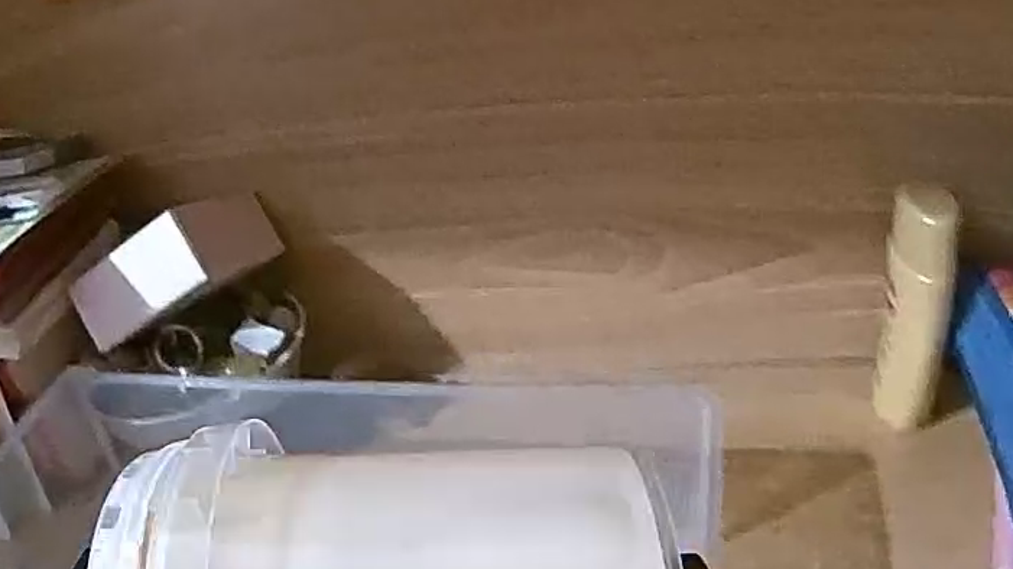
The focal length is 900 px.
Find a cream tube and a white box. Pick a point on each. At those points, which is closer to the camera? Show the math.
Cream tube: pixel (915, 311), depth ≈ 30.1 cm
White box: pixel (171, 267), depth ≈ 36.1 cm
Compare the depths: 30.1 < 36.1
Closer to the camera: cream tube
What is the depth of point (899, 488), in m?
0.312
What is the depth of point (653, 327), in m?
0.399
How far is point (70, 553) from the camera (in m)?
0.352
